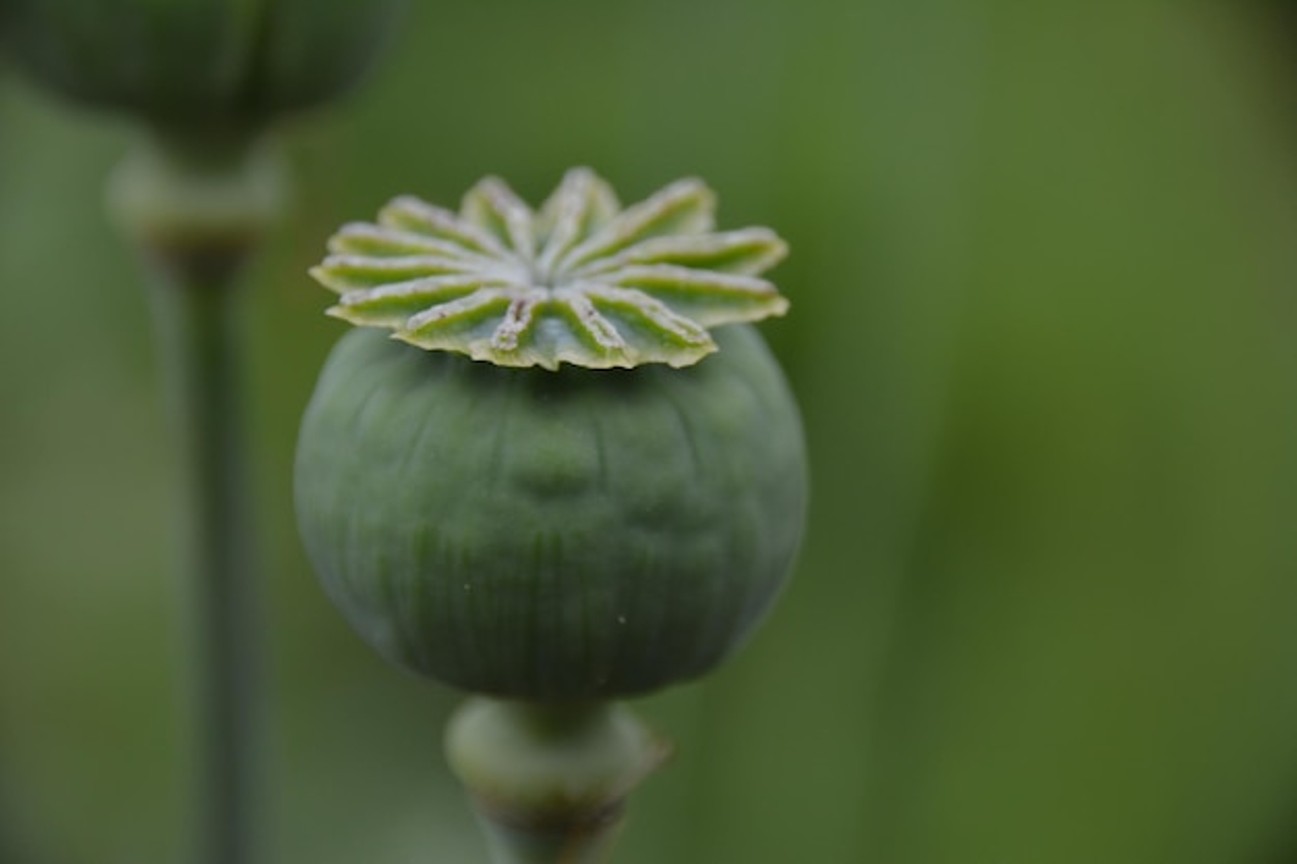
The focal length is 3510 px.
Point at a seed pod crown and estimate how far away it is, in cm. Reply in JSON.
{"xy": [556, 276], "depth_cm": 24.1}
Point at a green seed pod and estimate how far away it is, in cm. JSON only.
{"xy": [554, 450], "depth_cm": 23.1}
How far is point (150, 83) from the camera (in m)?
0.29
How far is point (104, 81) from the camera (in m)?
0.29
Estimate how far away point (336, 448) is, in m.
0.24
